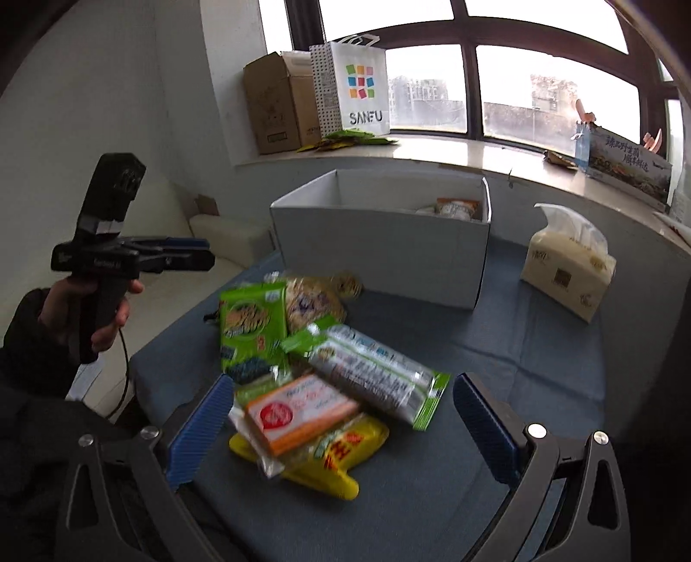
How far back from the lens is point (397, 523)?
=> Point (397, 523) sits about 145 mm away.
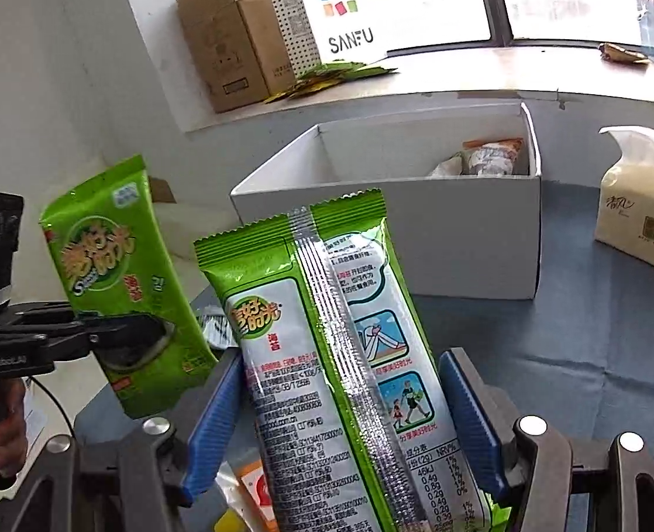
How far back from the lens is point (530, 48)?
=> Point (530, 48) sits about 657 mm away.
